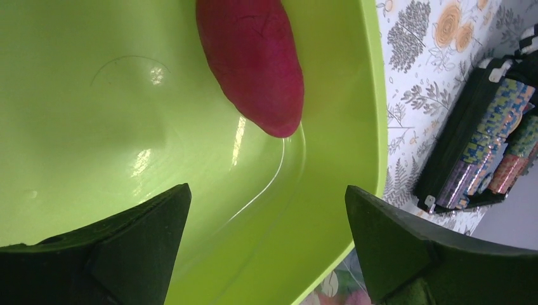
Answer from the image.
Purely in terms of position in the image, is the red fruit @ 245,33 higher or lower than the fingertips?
Higher.
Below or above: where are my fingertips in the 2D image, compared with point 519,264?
Above.
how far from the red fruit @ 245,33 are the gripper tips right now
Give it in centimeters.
7.9 centimetres.
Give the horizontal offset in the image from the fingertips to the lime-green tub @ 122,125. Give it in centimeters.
Left: 8.3 centimetres.
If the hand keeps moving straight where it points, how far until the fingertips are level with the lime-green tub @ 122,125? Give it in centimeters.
3.1 centimetres.
